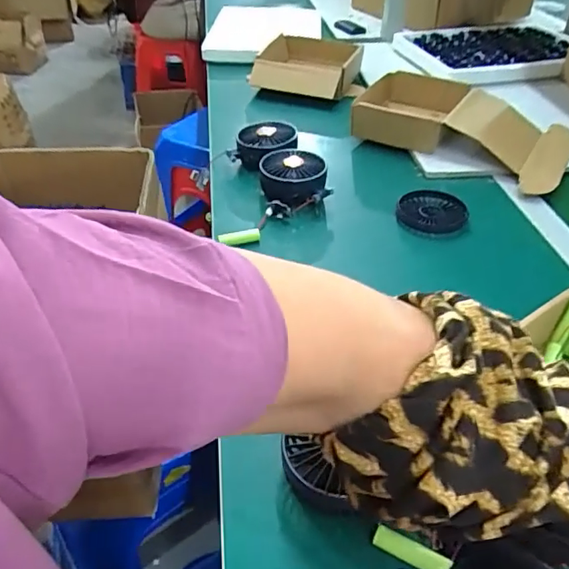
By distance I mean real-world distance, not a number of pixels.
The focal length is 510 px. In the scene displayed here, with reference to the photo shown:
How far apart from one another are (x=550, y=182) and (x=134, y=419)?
75.5cm

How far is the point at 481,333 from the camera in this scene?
23.2 cm

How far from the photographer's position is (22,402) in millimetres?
148

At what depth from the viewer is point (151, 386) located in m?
0.177

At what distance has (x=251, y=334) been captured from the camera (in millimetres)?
190

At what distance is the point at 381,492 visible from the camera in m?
0.234

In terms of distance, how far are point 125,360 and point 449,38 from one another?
1132 mm

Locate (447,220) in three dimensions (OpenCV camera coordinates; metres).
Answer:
(0.196, -0.076, 0.626)

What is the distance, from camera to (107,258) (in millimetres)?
171

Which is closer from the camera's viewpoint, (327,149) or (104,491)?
(104,491)

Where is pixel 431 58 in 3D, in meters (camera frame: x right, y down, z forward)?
(0.281, -0.429, 1.009)

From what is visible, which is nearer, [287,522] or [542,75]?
[287,522]

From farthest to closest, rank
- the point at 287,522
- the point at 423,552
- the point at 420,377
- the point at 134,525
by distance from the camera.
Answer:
1. the point at 134,525
2. the point at 287,522
3. the point at 423,552
4. the point at 420,377

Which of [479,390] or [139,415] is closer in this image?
[139,415]

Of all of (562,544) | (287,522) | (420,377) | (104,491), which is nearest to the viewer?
(420,377)

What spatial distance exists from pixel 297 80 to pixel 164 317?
0.879 meters

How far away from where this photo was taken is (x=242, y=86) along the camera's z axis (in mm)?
1031

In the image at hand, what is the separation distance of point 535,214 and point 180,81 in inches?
78.18

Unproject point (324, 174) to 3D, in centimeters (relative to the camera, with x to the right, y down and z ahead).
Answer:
(5.0, -13.9, 66.1)

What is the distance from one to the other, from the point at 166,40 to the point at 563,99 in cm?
169.2

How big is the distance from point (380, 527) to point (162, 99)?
7.118ft

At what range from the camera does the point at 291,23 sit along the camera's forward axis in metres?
1.350

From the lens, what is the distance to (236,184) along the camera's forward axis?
0.736m
